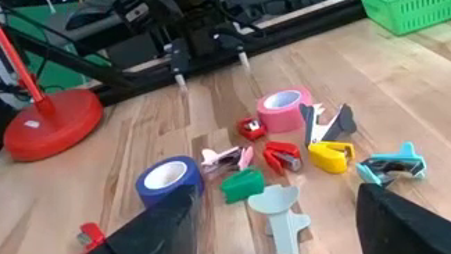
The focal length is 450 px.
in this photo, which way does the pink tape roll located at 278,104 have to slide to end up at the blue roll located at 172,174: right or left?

left

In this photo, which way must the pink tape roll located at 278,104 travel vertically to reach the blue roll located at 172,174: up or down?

down

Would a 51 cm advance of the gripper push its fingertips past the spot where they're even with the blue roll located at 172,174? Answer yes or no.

yes

